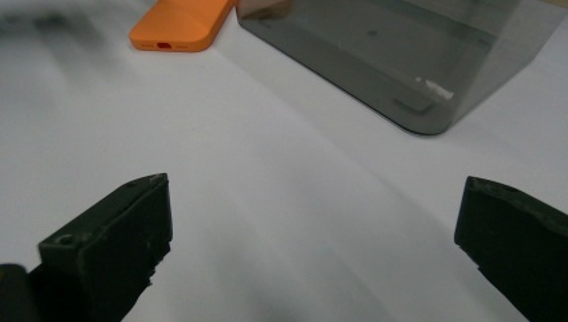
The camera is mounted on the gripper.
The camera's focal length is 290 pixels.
The box seen at x=402, y=47 is how far from the camera? Tell me briefly.
Approximately 24.9 centimetres.
The case seen at x=181, y=23 is how far from the camera? Tell me briefly.
Approximately 27.0 centimetres.
The surface at x=141, y=85 is how far from the camera? Tell me briefly.
Approximately 23.0 centimetres.
The surface at x=484, y=149 is how far from the camera? Tell me briefly.
Approximately 17.7 centimetres.
The surface at x=251, y=199 is how far from the camera? Tell me briefly.
Approximately 15.9 centimetres.
